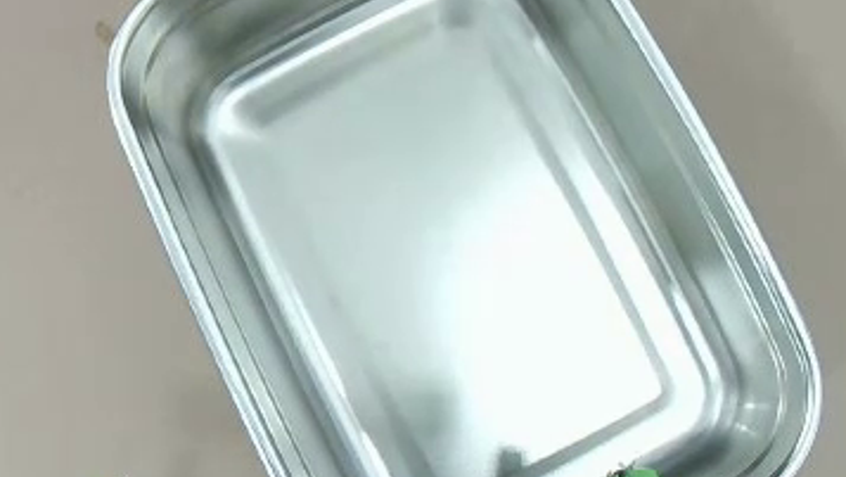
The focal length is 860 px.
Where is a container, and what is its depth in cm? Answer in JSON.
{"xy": [479, 278], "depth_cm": 24.4}
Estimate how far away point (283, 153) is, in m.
0.257
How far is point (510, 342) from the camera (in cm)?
24.0
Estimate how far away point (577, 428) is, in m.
0.235
